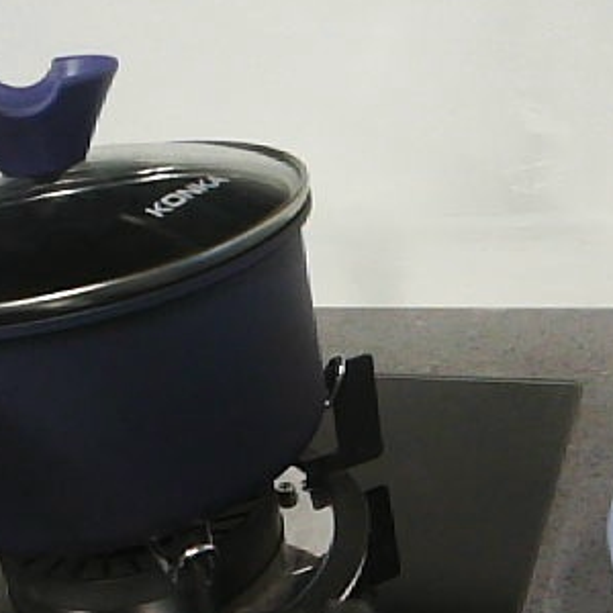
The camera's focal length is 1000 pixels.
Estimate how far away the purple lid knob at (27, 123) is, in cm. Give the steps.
Physical size ~ 2.9 cm
Edge pixels: (21, 87), (38, 178)
Apparent size = sqrt((38 - 21)**2 + (178 - 87)**2) = 93 px
Depth = focal length * physical size / apparent size = 1000 * 2.9 / 93 = 31.2 cm
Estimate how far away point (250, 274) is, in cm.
29.6
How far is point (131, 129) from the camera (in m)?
0.614
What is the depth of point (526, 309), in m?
0.591
